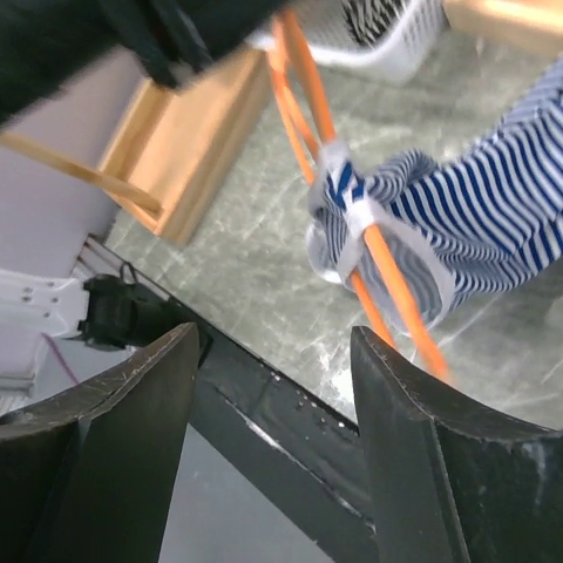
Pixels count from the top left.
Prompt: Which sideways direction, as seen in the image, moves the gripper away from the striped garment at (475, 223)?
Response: left

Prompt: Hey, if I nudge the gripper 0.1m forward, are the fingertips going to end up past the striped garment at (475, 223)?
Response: no

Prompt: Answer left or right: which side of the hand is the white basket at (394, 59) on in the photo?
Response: right

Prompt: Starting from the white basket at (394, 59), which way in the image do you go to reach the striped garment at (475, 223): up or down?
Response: down

